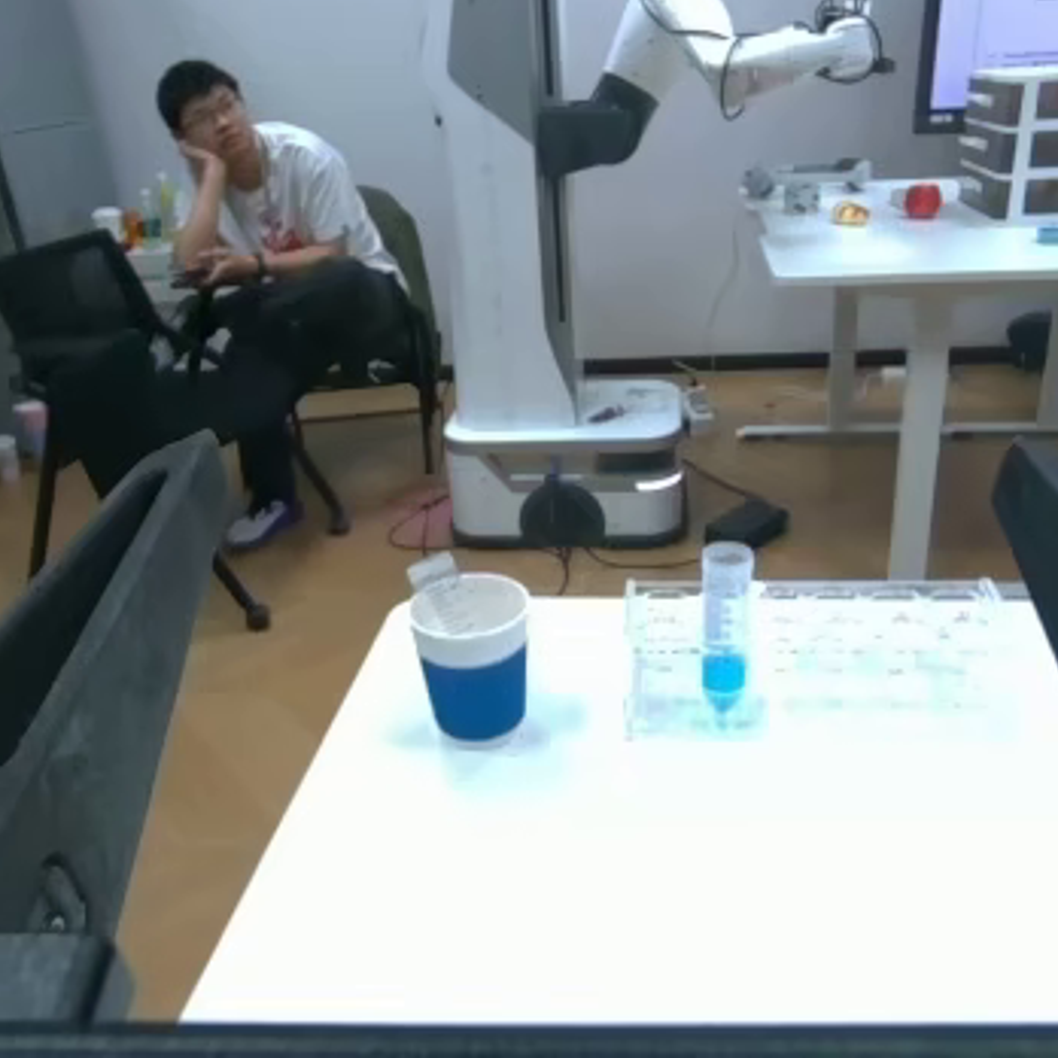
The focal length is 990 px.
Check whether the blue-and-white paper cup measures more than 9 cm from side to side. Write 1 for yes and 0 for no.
0
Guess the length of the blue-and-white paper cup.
about 10.4 cm
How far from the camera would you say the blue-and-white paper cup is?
about 62.8 cm
